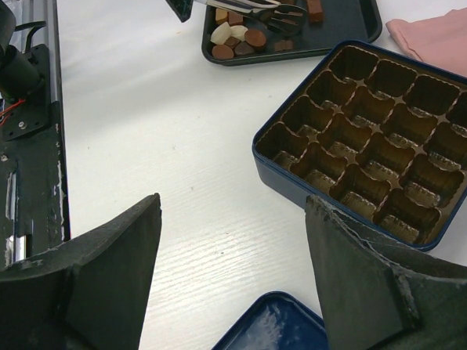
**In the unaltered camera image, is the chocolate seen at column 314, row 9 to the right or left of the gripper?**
right

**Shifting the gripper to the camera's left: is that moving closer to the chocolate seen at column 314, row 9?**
no

